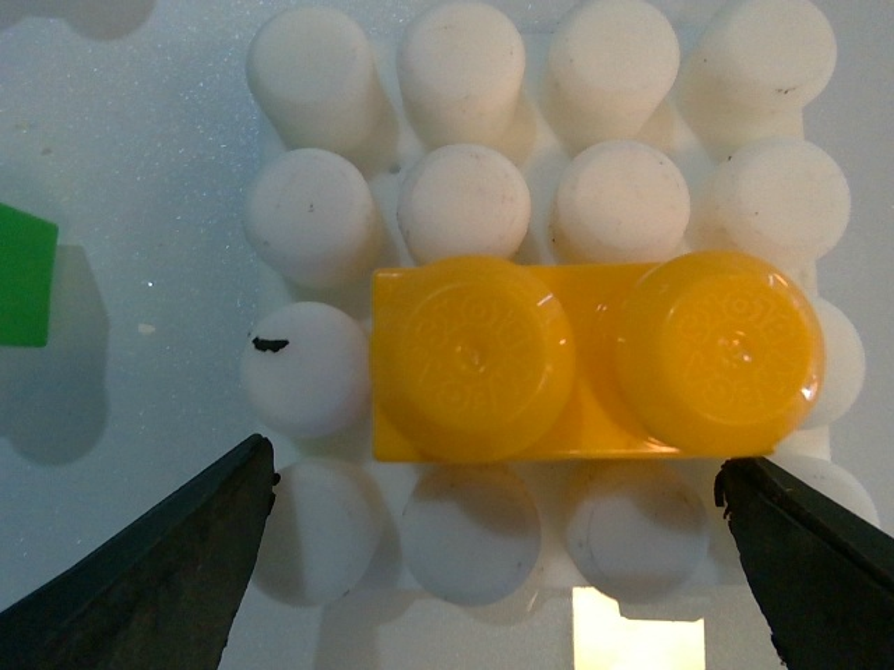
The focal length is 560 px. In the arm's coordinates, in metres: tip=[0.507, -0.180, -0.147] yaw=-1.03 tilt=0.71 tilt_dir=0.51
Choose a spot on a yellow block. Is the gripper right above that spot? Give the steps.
Yellow block: at (690, 355)
Where the gripper would land: (494, 459)
Error right in the picture: about 0.020 m
Error up in the picture: about 0.014 m
Picture right, in the arm's axes = (cos(yaw), sin(yaw)) = (cos(-1.03), sin(-1.03)) = (0.515, -0.857)
Picture up, in the arm's axes = (-sin(yaw), cos(yaw)) = (0.857, 0.515)
Move = error right * picture right + error up * picture up = 0.020 * (0.515, -0.857) + 0.014 * (0.857, 0.515) = (0.022, -0.010) m
Target = tip + move = (0.507, -0.180) + (0.022, -0.010) = (0.529, -0.190) m
Distance to move = sqrt(0.022^2 + (-0.010)^2) = 0.024 m
Lined up (within 0.02 m)? 0.024 >= 0.02, so no
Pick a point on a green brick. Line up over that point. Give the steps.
Green brick: at (30, 237)
Where the gripper would land: (494, 459)
Error right in the picture: about -0.105 m
Error up in the picture: about 0.048 m
Picture right, in the arm's axes = (cos(yaw), sin(yaw)) = (cos(-1.03), sin(-1.03)) = (0.515, -0.857)
Picture up, in the arm's axes = (-sin(yaw), cos(yaw)) = (0.857, 0.515)
Move = error right * picture right + error up * picture up = -0.105 * (0.515, -0.857) + 0.048 * (0.857, 0.515) = (-0.013, 0.115) m
Target = tip + move = (0.507, -0.180) + (-0.013, 0.115) = (0.494, -0.065) m
Distance to move = sqrt((-0.013)^2 + 0.115^2) = 0.116 m
Lined up already (within 0.02 m)? 0.116 >= 0.02, so no
